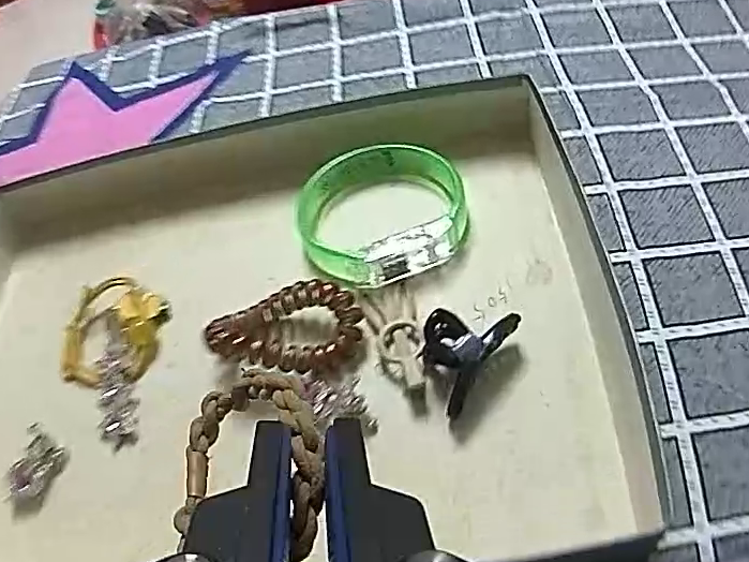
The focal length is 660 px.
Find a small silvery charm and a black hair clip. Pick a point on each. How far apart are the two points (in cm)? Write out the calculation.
Small silvery charm: pixel (35, 461), depth ≈ 25.3 cm
Black hair clip: pixel (463, 354), depth ≈ 22.0 cm
Offset across the image ≈ 17.4 cm
Depth offset = 25.3 - 22.0 = 3.3 cm
Straight-line distance = sqrt(offset across the image^2 + depth offset^2) = sqrt(17.4^2 + 3.3^2) = 17.7 cm
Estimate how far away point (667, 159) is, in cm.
27.1
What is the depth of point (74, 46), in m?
1.78
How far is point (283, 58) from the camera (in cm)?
40.2
